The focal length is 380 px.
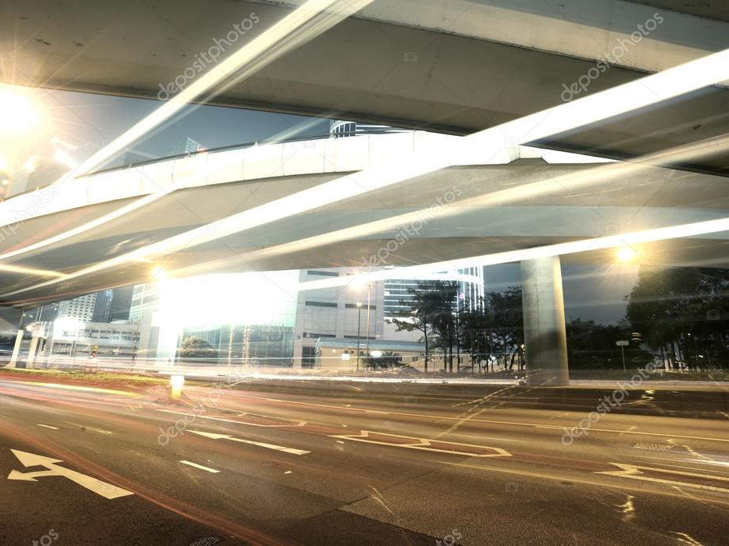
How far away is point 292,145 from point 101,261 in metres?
22.3

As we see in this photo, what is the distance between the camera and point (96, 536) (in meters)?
3.92

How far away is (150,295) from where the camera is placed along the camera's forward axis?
206 feet

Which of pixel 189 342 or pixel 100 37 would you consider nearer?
pixel 100 37

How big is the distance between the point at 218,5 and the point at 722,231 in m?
23.0

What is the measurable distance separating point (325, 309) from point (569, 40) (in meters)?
70.0

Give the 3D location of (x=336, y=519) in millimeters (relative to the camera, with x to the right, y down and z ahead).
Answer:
(-316, 2788, 4327)

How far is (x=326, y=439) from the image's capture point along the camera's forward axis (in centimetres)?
916

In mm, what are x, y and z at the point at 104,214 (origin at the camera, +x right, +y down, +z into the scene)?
(-13012, -2921, 19254)

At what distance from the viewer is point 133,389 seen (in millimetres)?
20105

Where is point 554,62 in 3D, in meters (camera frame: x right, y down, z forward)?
(3.35, -3.70, 6.69)

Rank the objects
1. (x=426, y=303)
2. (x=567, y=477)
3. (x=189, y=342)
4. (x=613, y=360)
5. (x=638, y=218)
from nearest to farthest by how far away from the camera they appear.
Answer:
(x=567, y=477) → (x=638, y=218) → (x=613, y=360) → (x=426, y=303) → (x=189, y=342)

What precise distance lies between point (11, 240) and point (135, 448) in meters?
24.3

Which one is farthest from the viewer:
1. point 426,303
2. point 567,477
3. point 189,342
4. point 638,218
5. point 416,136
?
point 189,342

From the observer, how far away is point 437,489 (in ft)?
17.7

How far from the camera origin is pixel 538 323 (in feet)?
78.8

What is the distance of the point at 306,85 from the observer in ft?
23.8

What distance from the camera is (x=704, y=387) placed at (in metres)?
22.6

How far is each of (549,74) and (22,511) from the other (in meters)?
10.1

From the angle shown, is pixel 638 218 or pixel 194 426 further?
pixel 638 218

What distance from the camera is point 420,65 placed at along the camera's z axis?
6.76m

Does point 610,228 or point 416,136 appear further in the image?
point 610,228

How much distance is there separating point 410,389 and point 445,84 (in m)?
20.4
